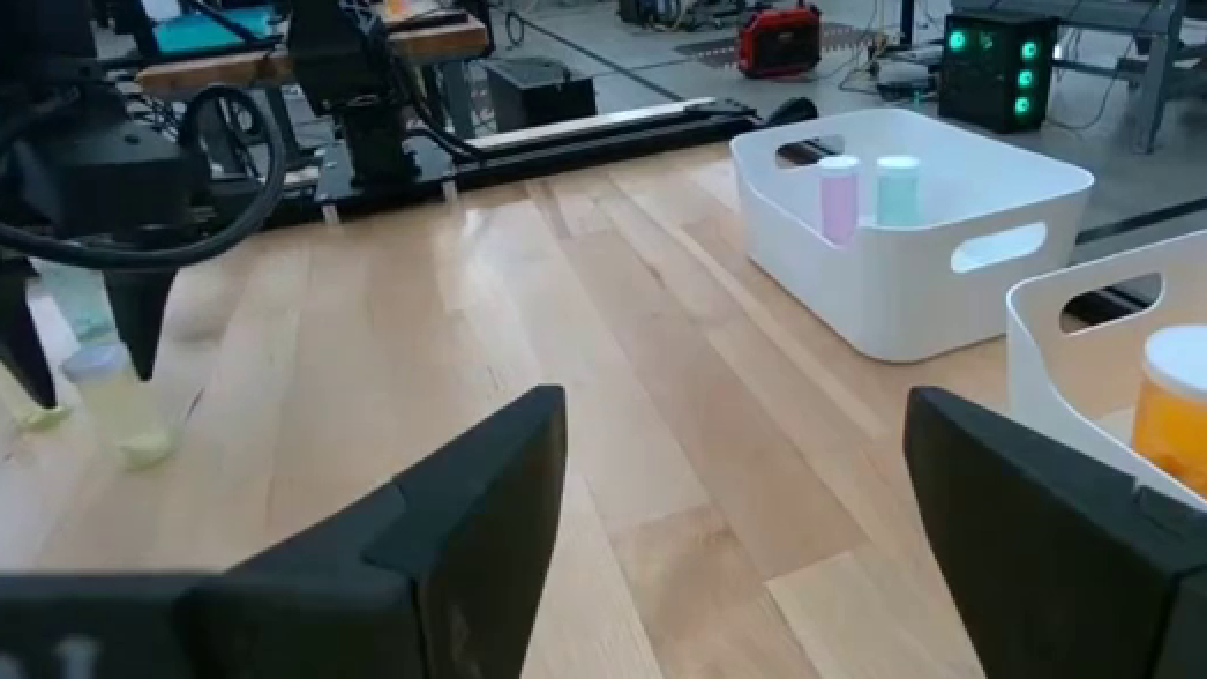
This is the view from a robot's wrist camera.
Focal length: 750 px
### What's the end-to-end length of the vial near (98, 368) (cm)? Just the number.
6.6

